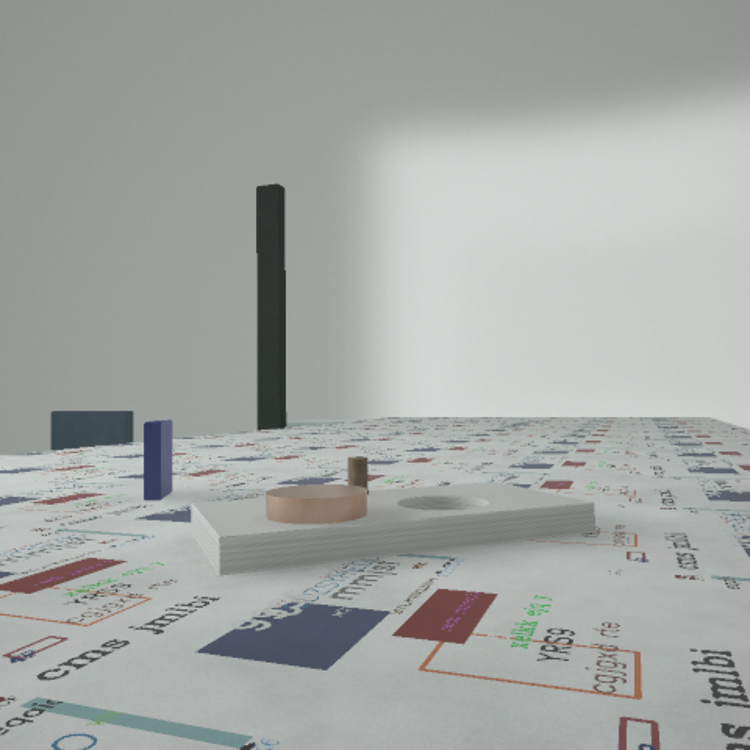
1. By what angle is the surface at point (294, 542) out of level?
90°
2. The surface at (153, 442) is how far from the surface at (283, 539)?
21.4 centimeters
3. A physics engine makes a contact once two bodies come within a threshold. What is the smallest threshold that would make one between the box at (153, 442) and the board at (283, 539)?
11.7 centimeters
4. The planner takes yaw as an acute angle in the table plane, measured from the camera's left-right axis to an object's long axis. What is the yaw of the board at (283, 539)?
22°
